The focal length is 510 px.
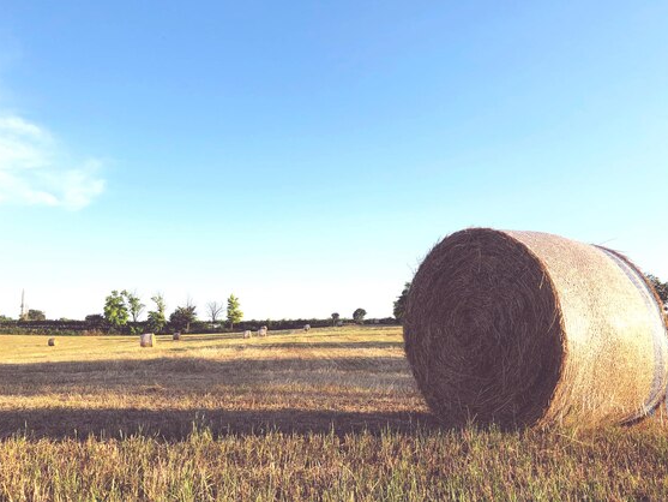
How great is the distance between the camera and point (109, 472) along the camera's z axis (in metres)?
4.48

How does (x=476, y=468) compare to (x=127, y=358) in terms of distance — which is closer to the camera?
(x=476, y=468)

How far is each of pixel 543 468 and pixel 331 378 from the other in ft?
27.3

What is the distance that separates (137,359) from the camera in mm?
19175

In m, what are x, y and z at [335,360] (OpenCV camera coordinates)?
(0.04, 3.93, 18.33)

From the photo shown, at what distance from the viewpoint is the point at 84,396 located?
954 cm

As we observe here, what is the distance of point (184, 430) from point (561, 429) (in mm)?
4579

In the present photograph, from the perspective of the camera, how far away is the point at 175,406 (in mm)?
8359

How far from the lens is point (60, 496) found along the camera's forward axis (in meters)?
3.94

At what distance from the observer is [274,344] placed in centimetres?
3009

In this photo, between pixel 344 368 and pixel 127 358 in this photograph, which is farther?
pixel 127 358

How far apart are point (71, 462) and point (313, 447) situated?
232cm

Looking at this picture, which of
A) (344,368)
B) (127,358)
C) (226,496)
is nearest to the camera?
(226,496)

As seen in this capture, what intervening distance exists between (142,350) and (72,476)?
24.2m

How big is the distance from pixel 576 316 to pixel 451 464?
246 centimetres

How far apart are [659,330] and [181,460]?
623 centimetres

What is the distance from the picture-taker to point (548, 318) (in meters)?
5.98

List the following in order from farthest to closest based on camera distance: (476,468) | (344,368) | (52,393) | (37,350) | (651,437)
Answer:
(37,350) → (344,368) → (52,393) → (651,437) → (476,468)

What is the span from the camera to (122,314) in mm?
77624

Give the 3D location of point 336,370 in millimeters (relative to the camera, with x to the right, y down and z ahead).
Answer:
(71, 3502, 15007)

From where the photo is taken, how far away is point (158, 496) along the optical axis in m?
3.88

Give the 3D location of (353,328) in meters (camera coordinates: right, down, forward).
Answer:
(2.28, 9.19, 60.70)

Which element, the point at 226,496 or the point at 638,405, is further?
the point at 638,405
